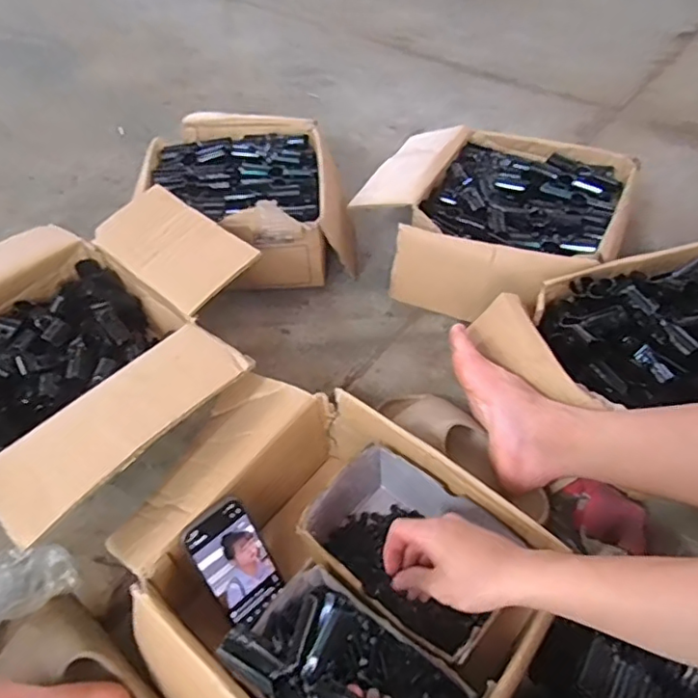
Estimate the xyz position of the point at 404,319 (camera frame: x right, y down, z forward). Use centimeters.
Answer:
(9.2, -4.9, 95.7)

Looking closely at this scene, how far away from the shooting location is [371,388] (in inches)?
34.00

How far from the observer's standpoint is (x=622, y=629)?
438 millimetres

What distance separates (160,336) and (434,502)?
510mm

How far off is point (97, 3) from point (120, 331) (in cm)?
163.4

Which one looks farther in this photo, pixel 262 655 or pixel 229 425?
pixel 229 425

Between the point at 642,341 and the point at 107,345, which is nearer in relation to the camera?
the point at 642,341

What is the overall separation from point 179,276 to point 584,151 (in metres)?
0.745

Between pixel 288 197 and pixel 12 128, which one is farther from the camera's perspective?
pixel 12 128

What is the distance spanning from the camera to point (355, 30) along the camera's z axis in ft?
5.689

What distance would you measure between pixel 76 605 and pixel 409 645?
0.358 metres

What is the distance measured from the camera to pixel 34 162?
4.272 feet

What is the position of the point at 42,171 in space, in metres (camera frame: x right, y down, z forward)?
(-0.677, -0.394, 1.278)

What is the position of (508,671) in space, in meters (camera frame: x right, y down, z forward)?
(0.137, 0.277, 0.497)

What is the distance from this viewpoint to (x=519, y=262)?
2.826 feet

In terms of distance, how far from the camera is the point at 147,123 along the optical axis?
1.392 m

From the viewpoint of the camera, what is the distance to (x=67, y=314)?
2.779 feet

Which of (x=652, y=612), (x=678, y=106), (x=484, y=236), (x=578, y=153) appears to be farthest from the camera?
(x=678, y=106)

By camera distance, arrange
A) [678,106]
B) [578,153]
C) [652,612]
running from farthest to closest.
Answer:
[678,106] → [578,153] → [652,612]

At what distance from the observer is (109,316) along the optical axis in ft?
2.748

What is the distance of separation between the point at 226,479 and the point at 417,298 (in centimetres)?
47.4

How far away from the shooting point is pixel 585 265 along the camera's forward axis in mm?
825

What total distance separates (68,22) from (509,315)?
6.061 feet
